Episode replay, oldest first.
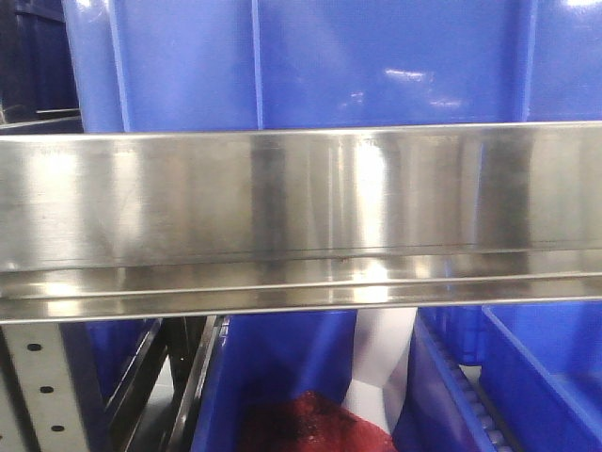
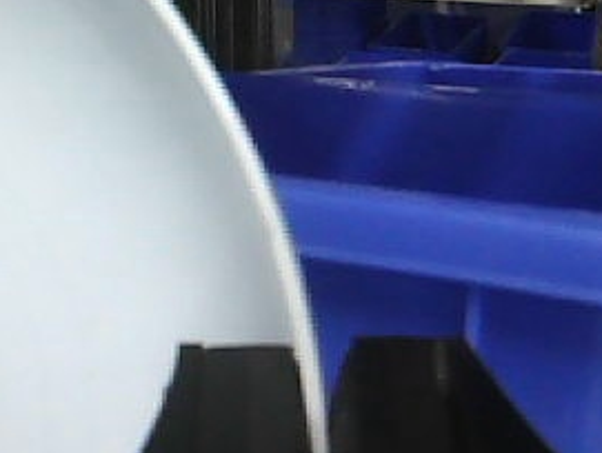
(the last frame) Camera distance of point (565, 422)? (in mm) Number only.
230
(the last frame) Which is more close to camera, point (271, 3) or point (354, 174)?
point (354, 174)
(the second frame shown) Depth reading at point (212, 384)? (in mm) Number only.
113
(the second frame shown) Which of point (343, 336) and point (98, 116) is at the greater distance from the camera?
point (343, 336)
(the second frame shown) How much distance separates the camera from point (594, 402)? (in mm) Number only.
227
